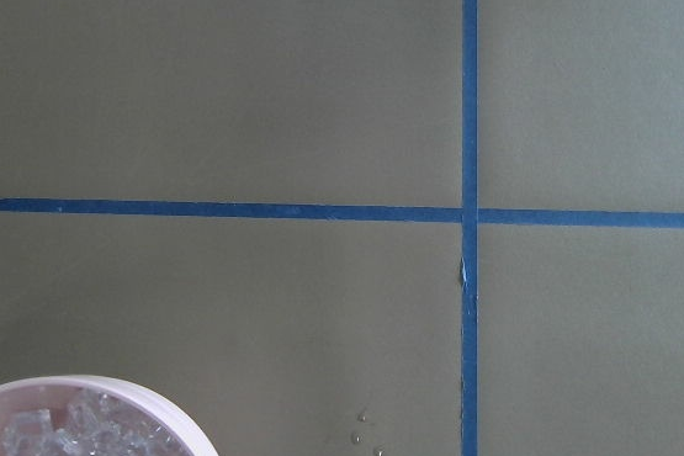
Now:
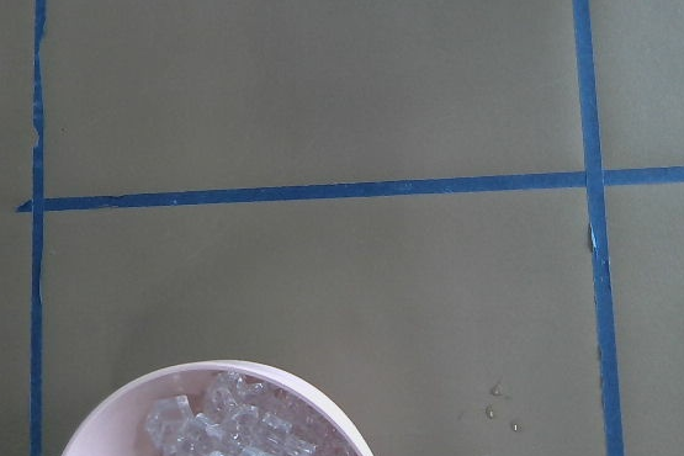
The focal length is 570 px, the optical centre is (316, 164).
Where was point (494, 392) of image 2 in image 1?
[361, 418]
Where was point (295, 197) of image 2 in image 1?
[183, 213]
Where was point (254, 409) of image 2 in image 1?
[116, 427]
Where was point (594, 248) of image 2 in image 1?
[464, 282]
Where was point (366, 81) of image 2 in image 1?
[263, 104]
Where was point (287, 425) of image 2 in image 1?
[148, 444]
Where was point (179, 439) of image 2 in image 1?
[37, 454]
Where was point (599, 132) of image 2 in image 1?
[477, 172]
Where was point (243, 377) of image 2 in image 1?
[107, 394]
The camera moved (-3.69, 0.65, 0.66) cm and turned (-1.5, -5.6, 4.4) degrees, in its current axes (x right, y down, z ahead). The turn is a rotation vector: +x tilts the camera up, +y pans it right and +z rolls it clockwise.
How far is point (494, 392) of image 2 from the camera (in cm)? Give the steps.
In image 1: (361, 418)
Lens distortion: small
Without the rotation = (361, 418) rotated by (1.5, 5.6, -4.4) degrees = (436, 397)
Shift in x = 436 - 494 = -58 px
Pixels from centre = 436 - 316 = 120 px
Depth = (focal length * move right - pixels from centre * move ahead) / shift = (570 * (-3.69) - 120 * 0.66) / (-58) = (-2103.3 - 79.2) / (-58) = -2182.5 / (-58) = 37.6 cm
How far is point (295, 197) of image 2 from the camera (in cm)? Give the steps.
In image 1: (183, 213)
Lens distortion: small
Without the rotation = (183, 213) rotated by (1.5, 5.6, -4.4) degrees = (244, 205)
Shift in x = 244 - 295 = -51 px
Pixels from centre = 244 - 316 = -72 px
Depth = (focal length * move right - pixels from centre * move ahead) / shift = (570 * (-3.69) - (-72) * 0.66) / (-51) = (-2103.3 - (-47.52)) / (-51) = -2055.78 / (-51) = 40.3 cm
